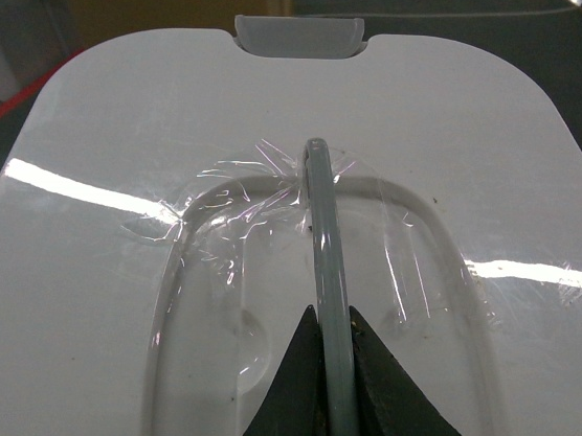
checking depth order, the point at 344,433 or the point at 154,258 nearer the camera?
The nearer one is the point at 344,433.
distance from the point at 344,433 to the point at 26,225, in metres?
I'd say 0.120 m.
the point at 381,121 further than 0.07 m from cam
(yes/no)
Yes
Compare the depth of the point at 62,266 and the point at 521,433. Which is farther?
The point at 62,266 is further.
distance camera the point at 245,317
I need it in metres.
It's roughly 0.122 m from the lens.
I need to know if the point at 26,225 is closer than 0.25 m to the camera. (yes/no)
Yes
